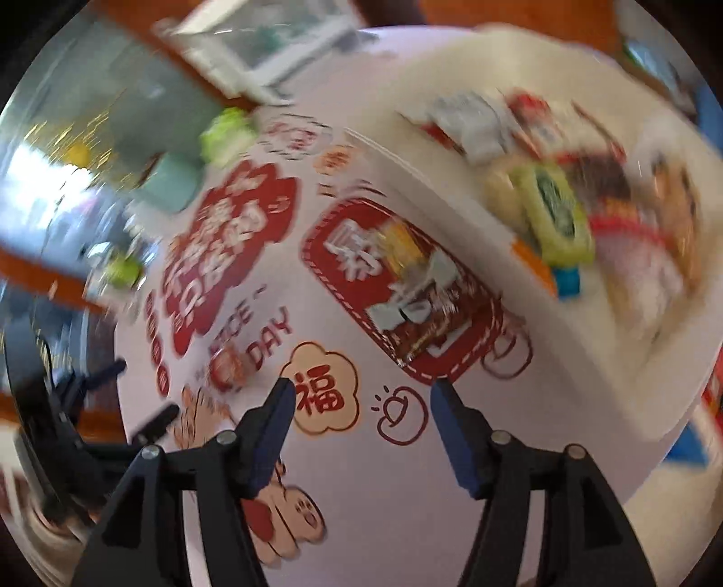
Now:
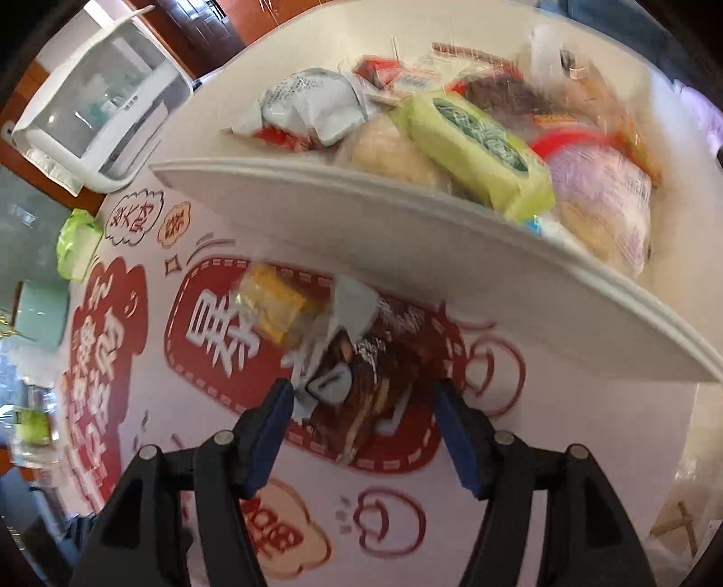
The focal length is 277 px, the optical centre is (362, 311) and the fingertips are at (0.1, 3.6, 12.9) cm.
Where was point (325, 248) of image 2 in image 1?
[441, 227]
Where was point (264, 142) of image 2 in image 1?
[425, 132]
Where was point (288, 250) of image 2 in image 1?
[420, 219]
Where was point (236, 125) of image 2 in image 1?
[406, 111]
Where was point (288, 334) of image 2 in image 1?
[401, 271]
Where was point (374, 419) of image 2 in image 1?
[430, 341]
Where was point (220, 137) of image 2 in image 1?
[393, 115]
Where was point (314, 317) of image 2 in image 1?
[422, 267]
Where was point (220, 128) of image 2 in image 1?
[394, 108]
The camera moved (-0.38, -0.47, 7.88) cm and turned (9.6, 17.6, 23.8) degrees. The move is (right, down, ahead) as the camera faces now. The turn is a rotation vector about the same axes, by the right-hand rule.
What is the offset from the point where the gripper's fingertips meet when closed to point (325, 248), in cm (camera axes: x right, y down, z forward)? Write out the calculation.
Match in image 1: (441, 227)
Lens distortion: too large to triangulate
Estimated depth ≈ 14.2 cm
Right of the camera = (x - centre x) * depth / focal length = (325 - 362) * 14.2 / 277 = -1.9 cm
Down from the camera = (y - centre y) * depth / focal length = (248 - 311) * 14.2 / 277 = -3.2 cm
Offset = (right, down, depth) - fingertips = (-1.9, -3.2, 14.2) - (0.1, 3.6, 12.9) = (-2.0, -6.8, 1.3) cm
Between the fingers? no
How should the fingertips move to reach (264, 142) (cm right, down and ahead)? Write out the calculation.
Match in image 1: (425, 132)
Lens distortion: too large to triangulate
Estimated depth ≈ 18.8 cm
Right of the camera ≈ -8.2 cm
Down from the camera ≈ -14.1 cm
Offset = (right, down, depth) - fingertips = (-8.2, -14.1, 18.8) - (0.1, 3.6, 12.9) = (-8.3, -17.7, 5.9) cm
Between the fingers? no
